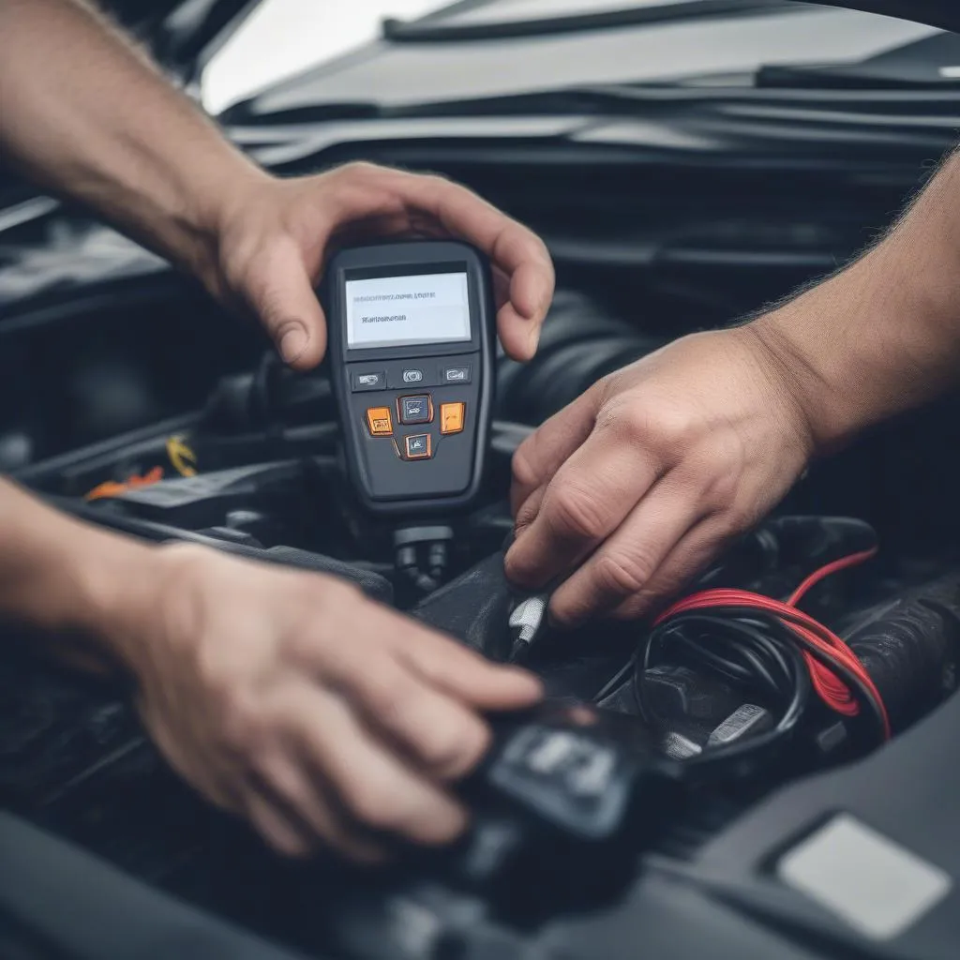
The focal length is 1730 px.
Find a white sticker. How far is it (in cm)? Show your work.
Position in the image: (865, 877)
Opposite edges: (790, 850), (937, 903)
Apparent span = sqrt((937 - 790)**2 + (903 - 850)**2) = 156 px
Physical span ~ 5.2 cm
Depth = focal length * physical span / apparent span = 1730 * 5.2 / 156 = 57.7 cm
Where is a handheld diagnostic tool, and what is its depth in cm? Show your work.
Position in the image: (412, 370)
Opposite edges: (405, 242), (418, 513)
Apparent span = sqrt((418 - 405)**2 + (513 - 242)**2) = 271 px
Physical span ~ 14.4 cm
Depth = focal length * physical span / apparent span = 1730 * 14.4 / 271 = 91.9 cm
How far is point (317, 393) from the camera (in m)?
1.068
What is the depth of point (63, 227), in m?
1.184
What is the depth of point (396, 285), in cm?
94.0
